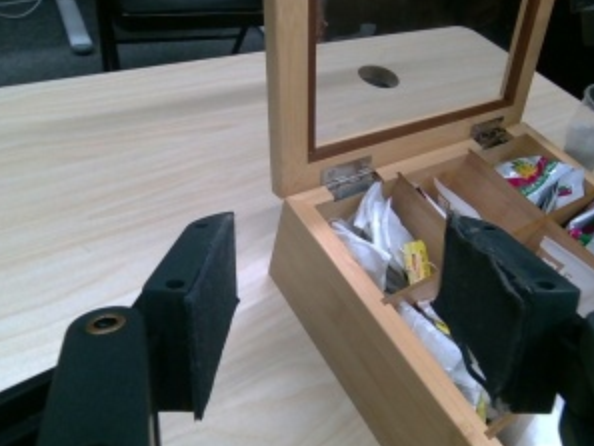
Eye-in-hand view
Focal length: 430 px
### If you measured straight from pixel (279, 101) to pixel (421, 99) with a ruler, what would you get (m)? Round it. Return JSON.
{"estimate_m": 0.11}

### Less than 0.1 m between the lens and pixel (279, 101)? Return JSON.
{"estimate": false}

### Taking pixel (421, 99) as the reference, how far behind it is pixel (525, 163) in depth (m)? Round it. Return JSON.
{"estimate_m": 0.05}

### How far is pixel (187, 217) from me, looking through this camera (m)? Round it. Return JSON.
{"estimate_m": 0.32}

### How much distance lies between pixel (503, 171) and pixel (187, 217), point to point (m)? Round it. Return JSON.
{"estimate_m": 0.24}

